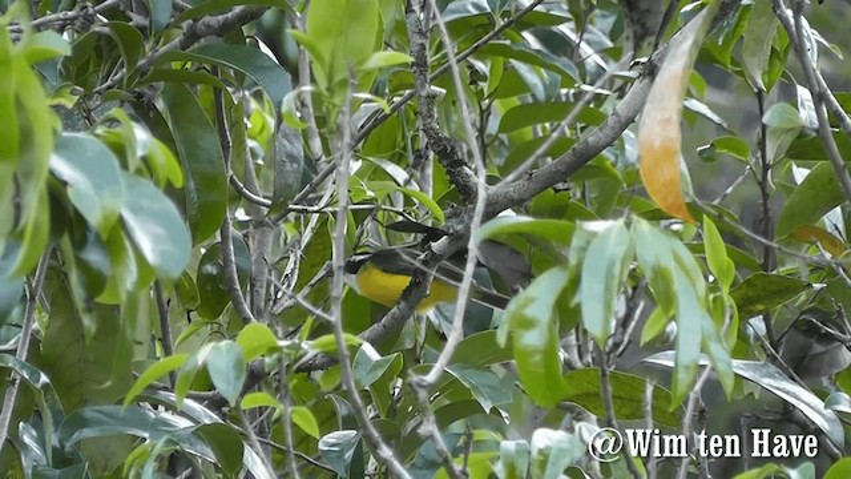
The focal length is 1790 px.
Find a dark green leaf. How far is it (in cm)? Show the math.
Location: (781, 389)
Edges: (656, 354), (842, 429)
Apparent span = √((842 − 656)² + (429 − 354)²) = 201 px
Physical span ≈ 15.3 cm
Distance from the camera = focal length × physical span ÷ apparent span = 1790 × 15.3 ÷ 201 = 136.3 cm
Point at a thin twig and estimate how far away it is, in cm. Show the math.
Location: (766, 204)
Edges: (758, 89), (771, 345)
Apparent span = √((771 − 758)² + (345 − 89)²) = 256 px
Physical span ≈ 22.1 cm
Distance from the camera = focal length × physical span ÷ apparent span = 1790 × 22.1 ÷ 256 = 154.5 cm
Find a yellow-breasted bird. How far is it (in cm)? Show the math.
Location: (402, 268)
Edges: (346, 276), (524, 276)
Apparent span = 524 − 346 = 178 px
Physical span ≈ 15.2 cm
Distance from the camera = focal length × physical span ÷ apparent span = 1790 × 15.2 ÷ 178 = 152.9 cm
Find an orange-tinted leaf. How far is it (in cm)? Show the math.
Location: (821, 238)
Edges: (795, 228), (845, 250)
Apparent span = √((845 − 795)² + (250 − 228)²) = 55 px
Physical span ≈ 4.6 cm
Distance from the camera = focal length × physical span ÷ apparent span = 1790 × 4.6 ÷ 55 = 149.7 cm
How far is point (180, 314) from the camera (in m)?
1.591
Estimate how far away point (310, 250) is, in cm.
159.2
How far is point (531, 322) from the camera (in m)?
1.041
